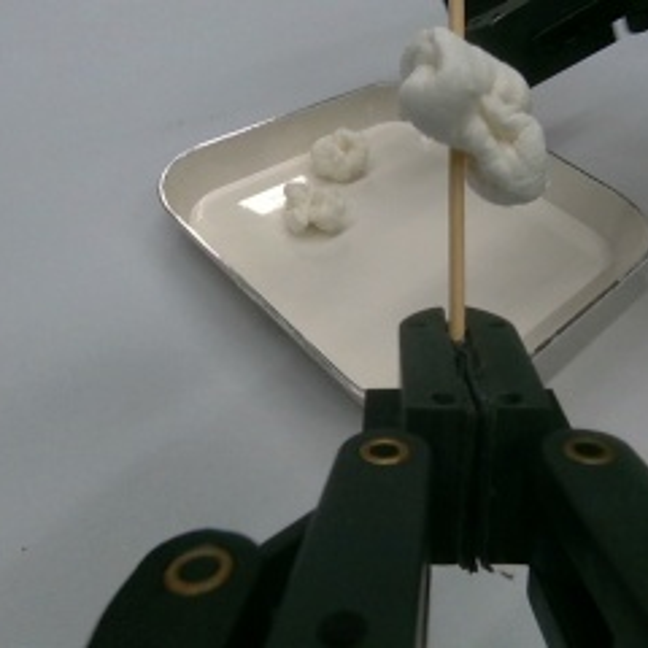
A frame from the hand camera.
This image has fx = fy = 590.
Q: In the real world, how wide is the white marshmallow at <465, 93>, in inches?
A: 0.7 in
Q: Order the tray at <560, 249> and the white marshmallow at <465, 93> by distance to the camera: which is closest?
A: the white marshmallow
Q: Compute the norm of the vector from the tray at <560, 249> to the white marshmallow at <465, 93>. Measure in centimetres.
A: 15.5 cm
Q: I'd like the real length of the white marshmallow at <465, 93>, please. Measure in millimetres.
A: 35 mm
